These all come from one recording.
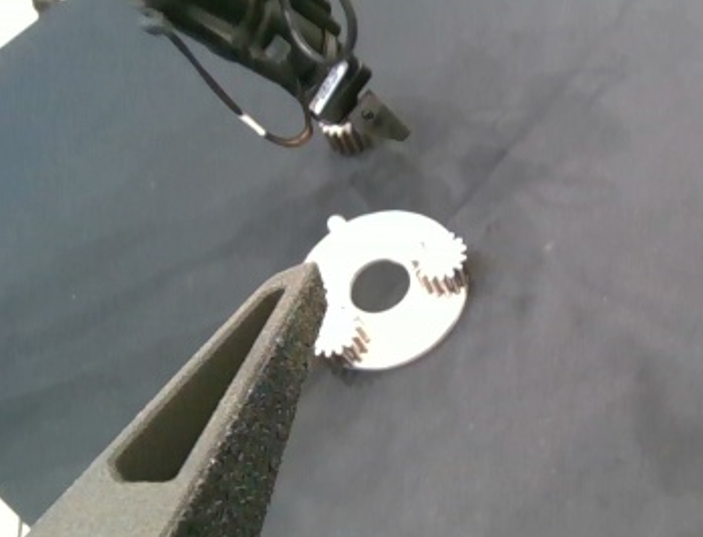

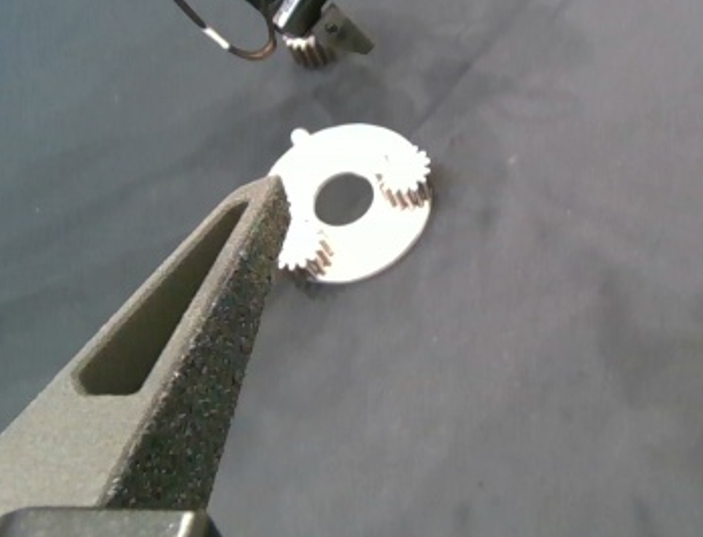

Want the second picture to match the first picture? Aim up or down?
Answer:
up
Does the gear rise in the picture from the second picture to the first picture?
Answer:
no
